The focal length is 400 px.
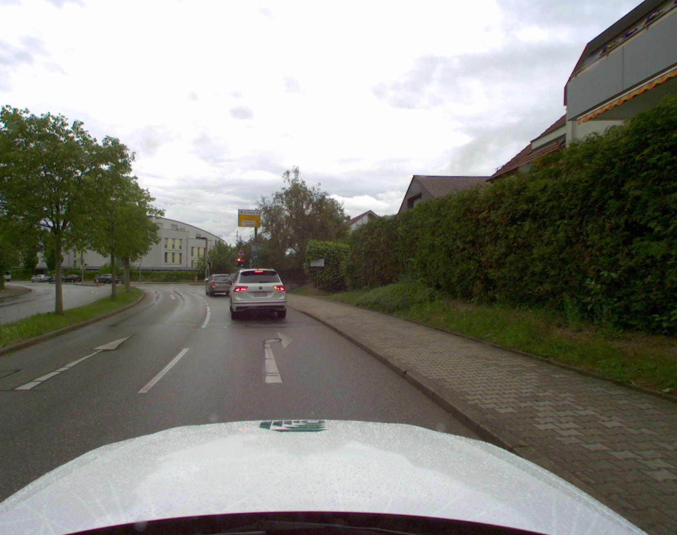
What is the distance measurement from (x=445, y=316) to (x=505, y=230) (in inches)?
104

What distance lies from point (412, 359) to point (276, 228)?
89.9 ft

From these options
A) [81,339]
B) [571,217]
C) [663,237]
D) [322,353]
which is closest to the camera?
[663,237]

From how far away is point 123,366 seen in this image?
6.14 metres

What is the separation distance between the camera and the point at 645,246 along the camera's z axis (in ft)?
18.4

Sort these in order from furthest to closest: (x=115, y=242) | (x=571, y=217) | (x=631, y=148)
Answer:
(x=115, y=242), (x=571, y=217), (x=631, y=148)

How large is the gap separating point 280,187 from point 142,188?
14.4 m

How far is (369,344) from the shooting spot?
7.90m

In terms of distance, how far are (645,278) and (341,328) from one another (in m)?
5.96

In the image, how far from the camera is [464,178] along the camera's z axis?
39.1m

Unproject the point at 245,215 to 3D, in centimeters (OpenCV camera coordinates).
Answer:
(-837, -454, 3434)

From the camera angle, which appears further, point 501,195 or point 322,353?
point 501,195

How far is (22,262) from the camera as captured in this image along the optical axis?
34560 millimetres

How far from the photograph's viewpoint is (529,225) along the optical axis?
7.72 metres

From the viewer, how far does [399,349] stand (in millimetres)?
7355

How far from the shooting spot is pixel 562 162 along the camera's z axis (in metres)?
7.09

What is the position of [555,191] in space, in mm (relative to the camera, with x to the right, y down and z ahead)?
(3503, -1236, 7168)

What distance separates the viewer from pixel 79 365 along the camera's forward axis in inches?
247

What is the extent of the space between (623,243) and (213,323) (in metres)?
9.87

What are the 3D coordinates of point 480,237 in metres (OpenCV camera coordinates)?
(3.05, -0.65, 9.39)

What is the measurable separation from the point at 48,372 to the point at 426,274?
35.0ft

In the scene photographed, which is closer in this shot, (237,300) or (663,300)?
(663,300)

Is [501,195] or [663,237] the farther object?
[501,195]
